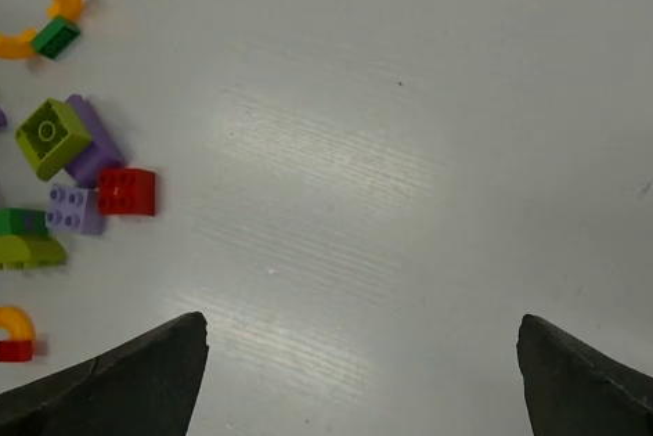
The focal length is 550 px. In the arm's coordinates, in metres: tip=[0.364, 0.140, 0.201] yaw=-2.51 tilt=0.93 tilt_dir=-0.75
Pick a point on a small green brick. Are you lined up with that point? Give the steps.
Small green brick: pixel (61, 31)
Spot straight below the gripper: (451, 298)
Error right in the picture ≈ -0.277 m
Error up in the picture ≈ 0.190 m
Picture right, in the arm's axes = (cos(yaw), sin(yaw)) = (cos(-2.51), sin(-2.51)) = (-0.807, -0.590)
Picture up, in the arm's axes = (-sin(yaw), cos(yaw)) = (0.590, -0.807)
Move = error right × picture right + error up × picture up = -0.277 × (-0.807, -0.590) + 0.190 × (0.590, -0.807) = (0.336, 0.010) m
New position = tip + move = (0.364, 0.140) + (0.336, 0.010) = (0.700, 0.150) m
Length of the move = √(0.336² + 0.010²) = 0.336 m
Lined up (within 0.02 m)? 0.336 ≥ 0.02, so no
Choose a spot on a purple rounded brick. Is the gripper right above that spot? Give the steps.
Purple rounded brick: pixel (101, 155)
Spot straight below the gripper: (451, 298)
Error right in the picture ≈ -0.235 m
Error up in the picture ≈ 0.096 m
Picture right, in the arm's axes = (cos(yaw), sin(yaw)) = (cos(-2.51), sin(-2.51)) = (-0.807, -0.590)
Picture up, in the arm's axes = (-sin(yaw), cos(yaw)) = (0.590, -0.807)
Move = error right × picture right + error up × picture up = -0.235 × (-0.807, -0.590) + 0.096 × (0.590, -0.807) = (0.246, 0.061) m
New position = tip + move = (0.364, 0.140) + (0.246, 0.061) = (0.610, 0.201) m
Length of the move = √(0.246² + 0.061²) = 0.253 m
Lined up (within 0.02 m)? 0.253 ≥ 0.02, so no
